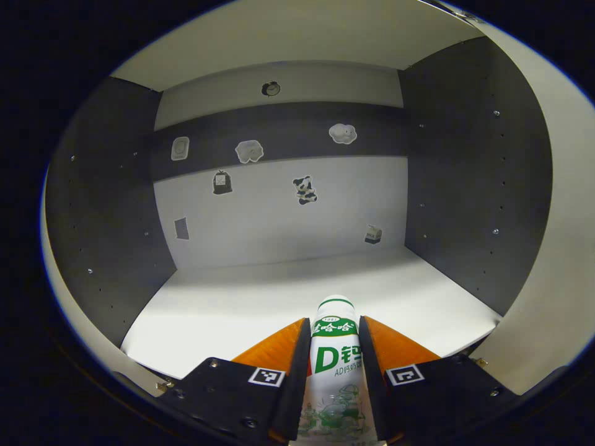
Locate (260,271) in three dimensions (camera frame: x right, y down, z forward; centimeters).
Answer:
(-7.2, 10.3, 36.1)

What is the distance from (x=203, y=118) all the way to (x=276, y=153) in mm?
172

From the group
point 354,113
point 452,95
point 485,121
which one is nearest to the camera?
point 485,121

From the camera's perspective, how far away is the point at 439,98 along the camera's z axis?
0.19 m

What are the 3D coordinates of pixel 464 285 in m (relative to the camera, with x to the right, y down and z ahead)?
(0.242, 0.107, 0.202)

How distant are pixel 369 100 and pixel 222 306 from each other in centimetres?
47.5

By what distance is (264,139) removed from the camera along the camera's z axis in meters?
0.32

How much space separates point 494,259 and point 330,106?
37.7 cm

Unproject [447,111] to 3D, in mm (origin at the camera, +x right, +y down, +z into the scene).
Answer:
(211, -198, 187)

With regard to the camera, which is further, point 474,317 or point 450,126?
point 450,126

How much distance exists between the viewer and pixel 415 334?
0.16 meters

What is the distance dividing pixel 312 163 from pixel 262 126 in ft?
0.39

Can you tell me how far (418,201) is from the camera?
0.32m

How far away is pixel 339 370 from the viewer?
0.246ft

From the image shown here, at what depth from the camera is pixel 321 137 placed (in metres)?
0.32

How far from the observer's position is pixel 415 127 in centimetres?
28.0

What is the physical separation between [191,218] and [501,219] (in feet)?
1.61

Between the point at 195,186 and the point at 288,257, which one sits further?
the point at 288,257

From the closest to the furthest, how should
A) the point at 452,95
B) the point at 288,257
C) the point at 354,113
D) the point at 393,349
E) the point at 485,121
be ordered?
the point at 393,349 → the point at 485,121 → the point at 452,95 → the point at 354,113 → the point at 288,257

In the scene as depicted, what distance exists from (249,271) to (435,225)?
35.1cm

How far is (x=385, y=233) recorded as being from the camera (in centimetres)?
38.1

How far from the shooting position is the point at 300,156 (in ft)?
1.07

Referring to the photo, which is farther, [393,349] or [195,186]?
[195,186]
